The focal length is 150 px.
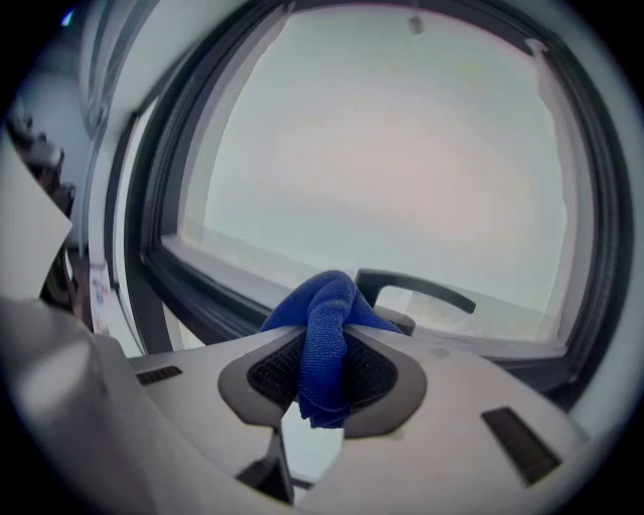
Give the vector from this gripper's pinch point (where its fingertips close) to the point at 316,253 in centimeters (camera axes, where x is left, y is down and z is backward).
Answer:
(0.4, -5.3, -7.9)

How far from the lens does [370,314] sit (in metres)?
0.106

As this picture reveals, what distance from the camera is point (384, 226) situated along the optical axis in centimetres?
16.1

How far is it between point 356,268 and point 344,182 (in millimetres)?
101

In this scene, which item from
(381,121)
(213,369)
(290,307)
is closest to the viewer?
(213,369)

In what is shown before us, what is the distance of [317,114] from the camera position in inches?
6.47

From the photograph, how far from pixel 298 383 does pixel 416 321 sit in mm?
152

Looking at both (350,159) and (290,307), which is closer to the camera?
(290,307)

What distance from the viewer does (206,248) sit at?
0.787 ft

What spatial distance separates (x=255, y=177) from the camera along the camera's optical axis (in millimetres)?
198

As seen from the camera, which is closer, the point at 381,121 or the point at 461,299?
the point at 461,299

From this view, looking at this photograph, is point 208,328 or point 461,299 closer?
point 461,299

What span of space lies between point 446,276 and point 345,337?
0.142 metres

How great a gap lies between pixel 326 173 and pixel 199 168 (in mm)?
275

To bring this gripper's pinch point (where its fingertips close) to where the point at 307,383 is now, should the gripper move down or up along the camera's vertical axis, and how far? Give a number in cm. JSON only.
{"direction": "down", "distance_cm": 2.7}

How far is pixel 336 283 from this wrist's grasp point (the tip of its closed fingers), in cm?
3.5

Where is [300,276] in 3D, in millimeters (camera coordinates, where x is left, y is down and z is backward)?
(32, 29, -194)

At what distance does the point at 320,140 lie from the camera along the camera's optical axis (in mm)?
168

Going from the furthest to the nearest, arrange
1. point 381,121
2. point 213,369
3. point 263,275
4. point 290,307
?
point 263,275
point 381,121
point 290,307
point 213,369

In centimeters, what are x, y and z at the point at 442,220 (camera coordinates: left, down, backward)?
(-13.1, -3.7, -14.3)

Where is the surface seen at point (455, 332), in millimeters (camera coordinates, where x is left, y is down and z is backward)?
(-165, 100, -144)

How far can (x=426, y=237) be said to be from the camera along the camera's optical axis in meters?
0.150

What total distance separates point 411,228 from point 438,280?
2.67 inches

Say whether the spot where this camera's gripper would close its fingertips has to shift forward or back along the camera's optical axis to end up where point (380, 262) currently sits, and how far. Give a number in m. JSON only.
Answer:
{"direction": "forward", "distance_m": 0.059}

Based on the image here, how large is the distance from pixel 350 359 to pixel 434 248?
14.4 centimetres

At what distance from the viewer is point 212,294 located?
157 millimetres

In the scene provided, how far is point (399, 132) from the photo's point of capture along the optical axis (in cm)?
14.2
